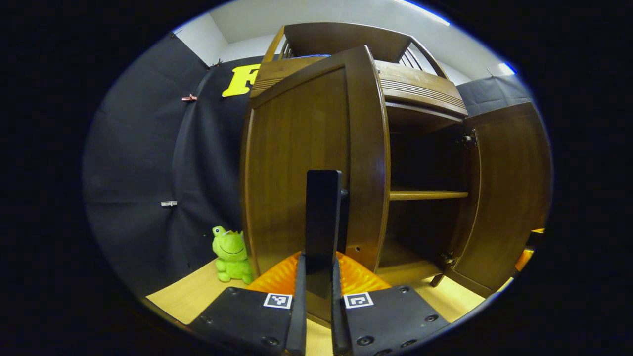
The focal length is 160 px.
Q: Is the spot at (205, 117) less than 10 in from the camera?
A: Nope.
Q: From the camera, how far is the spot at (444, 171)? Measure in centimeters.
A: 38.8
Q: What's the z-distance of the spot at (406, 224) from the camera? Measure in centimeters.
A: 63.5
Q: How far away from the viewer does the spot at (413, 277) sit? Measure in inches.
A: 12.3
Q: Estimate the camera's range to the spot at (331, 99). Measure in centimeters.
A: 17.1
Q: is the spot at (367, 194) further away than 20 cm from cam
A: Nope.
